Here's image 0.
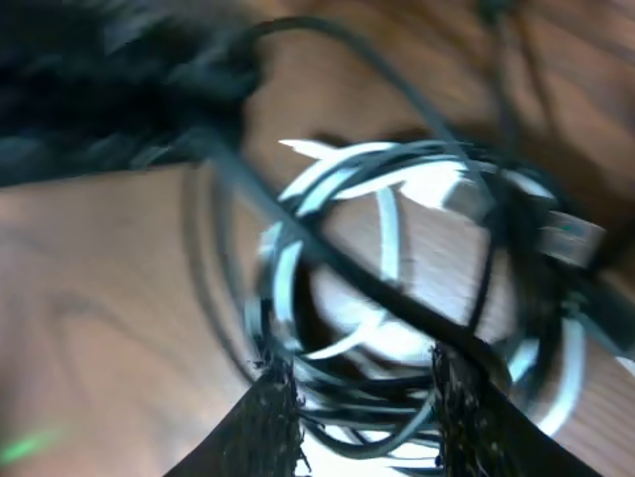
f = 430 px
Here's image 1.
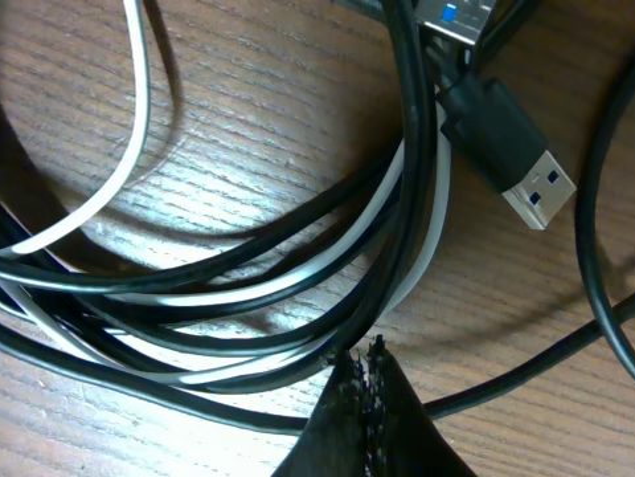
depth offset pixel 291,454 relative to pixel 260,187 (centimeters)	-4.7
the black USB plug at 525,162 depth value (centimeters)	9.0
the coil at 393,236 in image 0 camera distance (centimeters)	17.1
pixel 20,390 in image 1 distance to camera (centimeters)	13.3
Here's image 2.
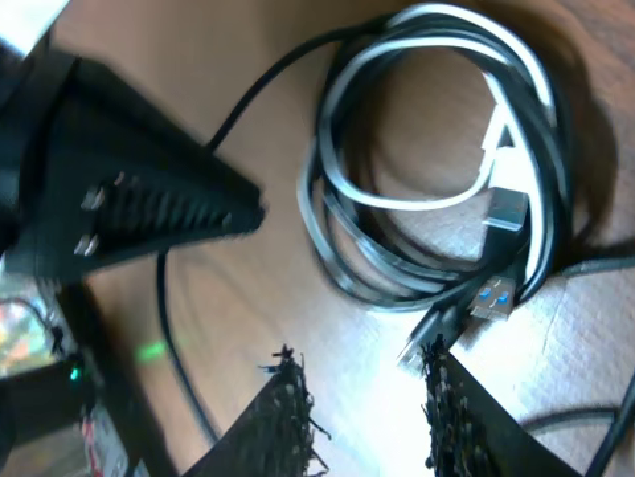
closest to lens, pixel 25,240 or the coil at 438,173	pixel 25,240
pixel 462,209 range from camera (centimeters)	17.1
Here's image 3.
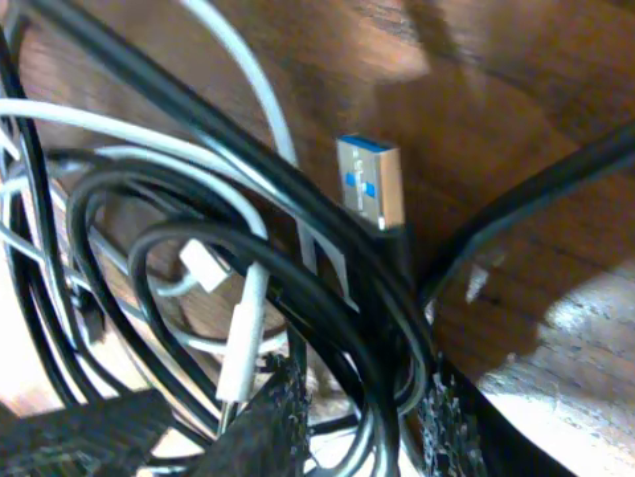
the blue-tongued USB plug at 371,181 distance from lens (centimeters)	7.5
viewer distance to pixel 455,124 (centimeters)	6.6
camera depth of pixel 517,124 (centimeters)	6.1
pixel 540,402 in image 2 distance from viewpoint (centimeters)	15.7
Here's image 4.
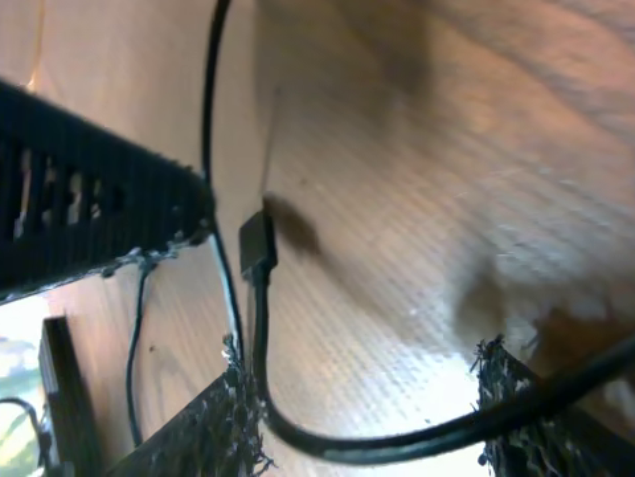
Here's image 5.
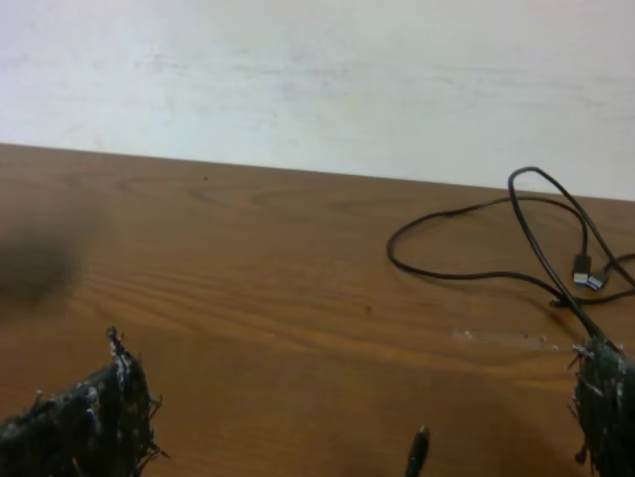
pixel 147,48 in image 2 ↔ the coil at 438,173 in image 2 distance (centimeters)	26.4
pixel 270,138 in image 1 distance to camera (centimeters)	10.6
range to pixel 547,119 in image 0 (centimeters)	14.2
